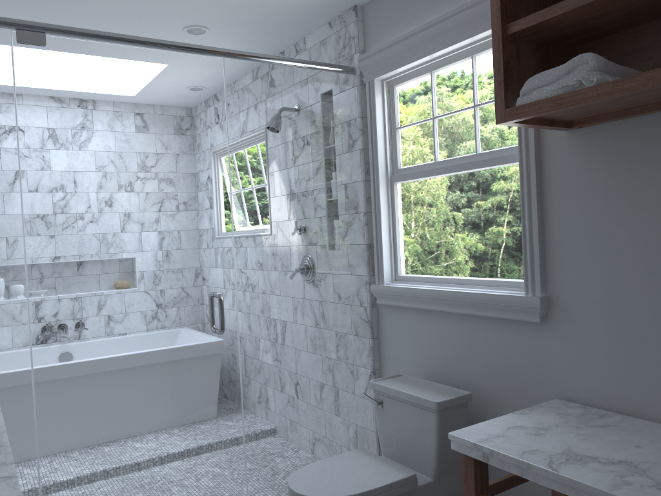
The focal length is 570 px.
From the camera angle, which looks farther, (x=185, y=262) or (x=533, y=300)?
(x=185, y=262)

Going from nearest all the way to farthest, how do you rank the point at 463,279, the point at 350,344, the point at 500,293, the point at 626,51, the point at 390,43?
the point at 626,51 → the point at 500,293 → the point at 463,279 → the point at 390,43 → the point at 350,344

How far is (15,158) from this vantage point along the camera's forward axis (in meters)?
6.27

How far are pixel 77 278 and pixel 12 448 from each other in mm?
1931

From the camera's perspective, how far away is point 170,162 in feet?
23.2

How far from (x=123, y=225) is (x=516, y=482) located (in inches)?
218

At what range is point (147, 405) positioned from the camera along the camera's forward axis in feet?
16.9

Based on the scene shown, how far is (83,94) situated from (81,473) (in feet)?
14.4

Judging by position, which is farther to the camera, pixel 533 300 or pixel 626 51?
pixel 533 300

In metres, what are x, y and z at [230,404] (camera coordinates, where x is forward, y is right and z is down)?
(5.89, -1.03, 1.61)

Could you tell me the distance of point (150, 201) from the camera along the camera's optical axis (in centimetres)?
672

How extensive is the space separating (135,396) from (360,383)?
204cm

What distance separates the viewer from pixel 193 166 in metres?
7.22

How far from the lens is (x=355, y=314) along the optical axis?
561 centimetres

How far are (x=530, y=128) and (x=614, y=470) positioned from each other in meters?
1.18

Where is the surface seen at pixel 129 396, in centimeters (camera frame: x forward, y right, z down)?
(508, -178, 132)

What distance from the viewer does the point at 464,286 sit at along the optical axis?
2455mm

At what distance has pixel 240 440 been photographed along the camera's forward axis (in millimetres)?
5207

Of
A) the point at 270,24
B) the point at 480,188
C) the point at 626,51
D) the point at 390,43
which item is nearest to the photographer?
the point at 626,51

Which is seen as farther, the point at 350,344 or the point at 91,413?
the point at 350,344

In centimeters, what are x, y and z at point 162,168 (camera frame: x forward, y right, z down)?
(698, -205, -96)

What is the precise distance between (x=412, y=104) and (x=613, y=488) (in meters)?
14.8

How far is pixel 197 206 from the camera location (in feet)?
23.0
